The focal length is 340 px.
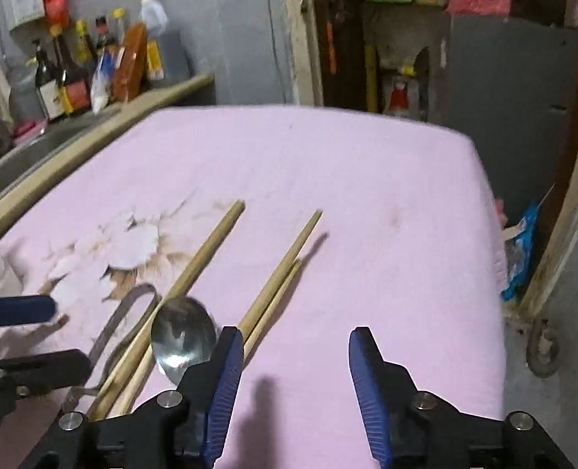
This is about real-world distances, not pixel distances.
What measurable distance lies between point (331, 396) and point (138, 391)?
0.100 m

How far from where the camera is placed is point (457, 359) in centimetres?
13.9

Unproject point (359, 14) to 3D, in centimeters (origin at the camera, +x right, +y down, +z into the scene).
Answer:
(32.9, -104.2, 132.3)

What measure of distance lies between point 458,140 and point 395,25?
167.6 cm

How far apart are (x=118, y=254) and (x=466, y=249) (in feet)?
0.812

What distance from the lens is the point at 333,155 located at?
1.019 feet

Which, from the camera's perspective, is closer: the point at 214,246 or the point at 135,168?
the point at 214,246

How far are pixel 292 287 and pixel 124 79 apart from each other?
29.05 inches

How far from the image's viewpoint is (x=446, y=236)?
0.684ft

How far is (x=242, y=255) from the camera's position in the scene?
22.1 cm

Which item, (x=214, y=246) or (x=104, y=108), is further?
(x=104, y=108)

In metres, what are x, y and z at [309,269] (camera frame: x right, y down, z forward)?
(0.012, 0.021, 0.202)

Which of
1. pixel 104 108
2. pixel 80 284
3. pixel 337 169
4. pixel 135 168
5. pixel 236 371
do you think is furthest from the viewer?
pixel 104 108

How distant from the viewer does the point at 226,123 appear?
15.99 inches

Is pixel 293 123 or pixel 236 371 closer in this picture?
pixel 236 371

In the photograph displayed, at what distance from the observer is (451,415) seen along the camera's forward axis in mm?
67

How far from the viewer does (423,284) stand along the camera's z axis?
0.589 ft

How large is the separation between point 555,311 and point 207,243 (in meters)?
1.062

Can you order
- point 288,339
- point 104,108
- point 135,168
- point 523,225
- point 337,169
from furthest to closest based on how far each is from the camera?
point 523,225 > point 104,108 > point 135,168 > point 337,169 > point 288,339

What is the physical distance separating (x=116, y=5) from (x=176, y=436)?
3.369 feet

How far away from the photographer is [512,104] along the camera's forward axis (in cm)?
85.2

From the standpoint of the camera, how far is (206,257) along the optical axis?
224 mm

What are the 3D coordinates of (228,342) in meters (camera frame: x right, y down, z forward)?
(-0.020, 0.036, 0.107)
